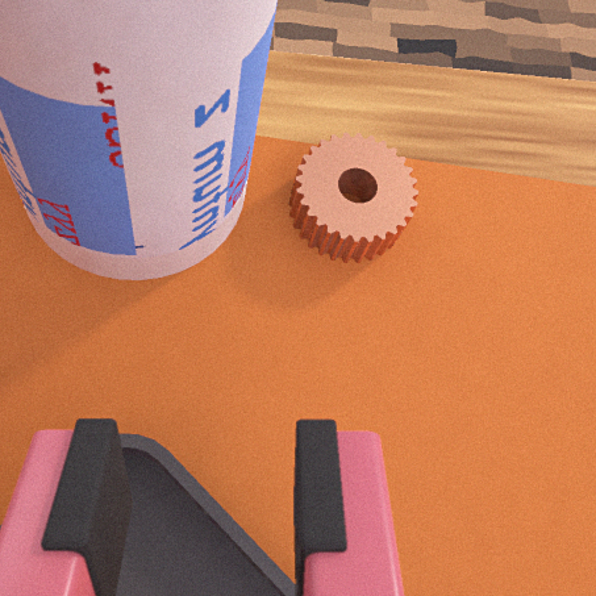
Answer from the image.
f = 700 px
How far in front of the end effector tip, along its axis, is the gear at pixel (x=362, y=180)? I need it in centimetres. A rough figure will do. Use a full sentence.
The remaining forward travel before the fingers are even with the gear at pixel (x=362, y=180) is 12 cm.

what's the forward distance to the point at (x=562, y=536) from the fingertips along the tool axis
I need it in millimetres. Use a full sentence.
The approach-axis offset between the TCP and the point at (x=562, y=536) is 38 mm.

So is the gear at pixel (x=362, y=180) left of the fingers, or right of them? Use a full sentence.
In the photo, the gear at pixel (x=362, y=180) is found to the right of the gripper.

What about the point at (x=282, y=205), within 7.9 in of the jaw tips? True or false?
True.

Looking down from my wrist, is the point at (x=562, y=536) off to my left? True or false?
False.

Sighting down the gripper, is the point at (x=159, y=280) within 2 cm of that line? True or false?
False.

